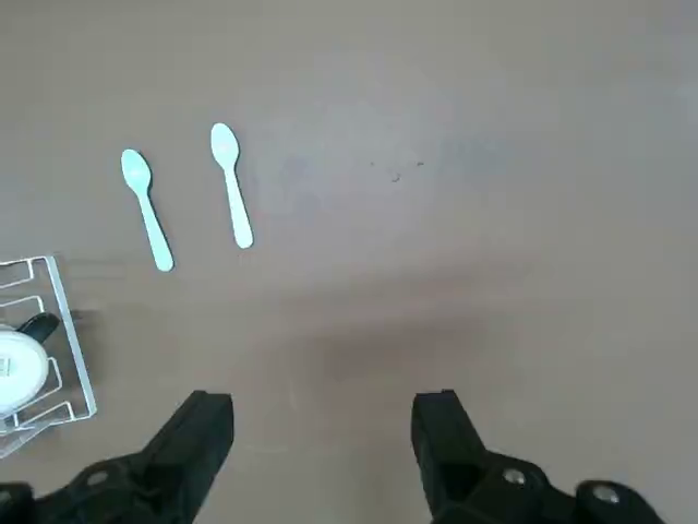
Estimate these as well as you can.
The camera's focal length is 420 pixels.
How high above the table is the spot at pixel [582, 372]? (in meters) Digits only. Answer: 0.000
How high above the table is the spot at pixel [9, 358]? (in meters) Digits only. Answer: 0.121
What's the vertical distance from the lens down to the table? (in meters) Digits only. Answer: 0.547
